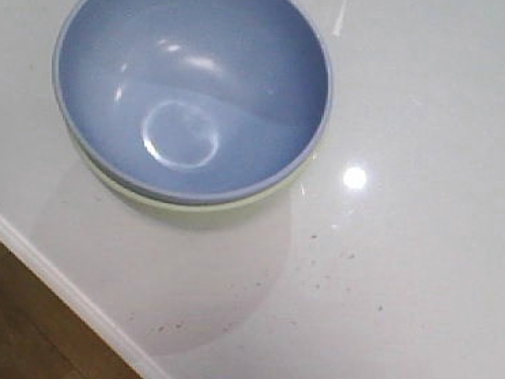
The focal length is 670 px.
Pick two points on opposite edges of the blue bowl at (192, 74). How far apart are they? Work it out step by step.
True size ~ 13.3 cm
Edges: (55, 83), (330, 83)
Size in the image = 330 - 55 = 275 px
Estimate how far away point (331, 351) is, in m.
0.343
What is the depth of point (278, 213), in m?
0.375
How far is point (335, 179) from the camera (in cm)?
38.5
